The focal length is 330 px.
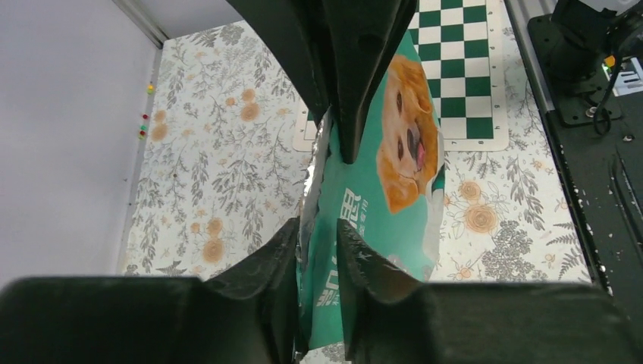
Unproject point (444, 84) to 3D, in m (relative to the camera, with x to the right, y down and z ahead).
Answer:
(0.199, -0.165, 0.530)

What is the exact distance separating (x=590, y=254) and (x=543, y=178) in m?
0.108

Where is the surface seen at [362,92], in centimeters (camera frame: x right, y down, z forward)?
(1.4, -3.3, 11.7)

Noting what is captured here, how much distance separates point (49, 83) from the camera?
1.709 ft

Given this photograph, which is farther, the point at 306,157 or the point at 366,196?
the point at 306,157

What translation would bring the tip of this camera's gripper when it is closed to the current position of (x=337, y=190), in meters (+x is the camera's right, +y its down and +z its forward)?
(0.009, -0.016, 0.007)

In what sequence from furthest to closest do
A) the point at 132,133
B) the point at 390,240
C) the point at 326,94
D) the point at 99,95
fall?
the point at 132,133 → the point at 99,95 → the point at 390,240 → the point at 326,94

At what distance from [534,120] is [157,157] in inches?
26.05

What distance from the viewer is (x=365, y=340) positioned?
0.068m

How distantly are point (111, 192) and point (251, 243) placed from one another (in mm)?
307

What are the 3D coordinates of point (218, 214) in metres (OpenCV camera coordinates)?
(-0.179, 0.049, 0.560)

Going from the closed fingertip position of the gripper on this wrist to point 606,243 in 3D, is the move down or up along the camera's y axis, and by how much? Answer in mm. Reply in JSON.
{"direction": "down", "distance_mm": 53}

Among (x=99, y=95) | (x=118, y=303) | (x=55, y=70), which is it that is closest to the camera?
(x=118, y=303)

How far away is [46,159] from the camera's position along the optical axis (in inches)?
19.70

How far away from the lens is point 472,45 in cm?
54.0

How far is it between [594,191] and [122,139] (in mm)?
798

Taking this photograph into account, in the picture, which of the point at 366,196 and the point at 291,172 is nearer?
the point at 366,196

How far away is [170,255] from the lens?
0.557m

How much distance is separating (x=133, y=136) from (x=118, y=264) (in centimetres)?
26.7

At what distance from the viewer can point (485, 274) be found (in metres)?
0.422

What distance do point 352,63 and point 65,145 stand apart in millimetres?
612

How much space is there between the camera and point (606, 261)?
39.1 cm

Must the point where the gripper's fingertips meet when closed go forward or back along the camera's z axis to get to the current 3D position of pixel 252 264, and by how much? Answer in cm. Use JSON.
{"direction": "back", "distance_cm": 5.7}

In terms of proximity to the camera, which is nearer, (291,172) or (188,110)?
(291,172)

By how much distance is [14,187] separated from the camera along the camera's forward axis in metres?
0.455

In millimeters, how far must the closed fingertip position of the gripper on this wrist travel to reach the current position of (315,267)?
19

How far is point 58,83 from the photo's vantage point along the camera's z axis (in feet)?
1.752
